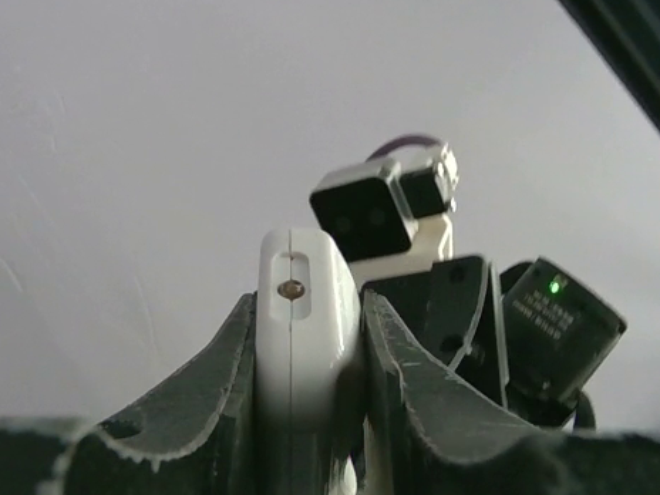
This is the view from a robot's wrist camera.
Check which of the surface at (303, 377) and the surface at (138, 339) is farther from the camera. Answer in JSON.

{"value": "surface at (138, 339)"}

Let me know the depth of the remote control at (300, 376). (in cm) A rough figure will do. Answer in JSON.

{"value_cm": 10}

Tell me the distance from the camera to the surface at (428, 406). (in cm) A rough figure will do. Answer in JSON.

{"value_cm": 8}

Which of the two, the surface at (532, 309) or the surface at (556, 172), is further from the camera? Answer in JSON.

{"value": "surface at (556, 172)"}

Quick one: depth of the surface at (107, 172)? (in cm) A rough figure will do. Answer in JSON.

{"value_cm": 72}

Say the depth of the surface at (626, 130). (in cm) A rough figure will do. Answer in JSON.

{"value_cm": 82}

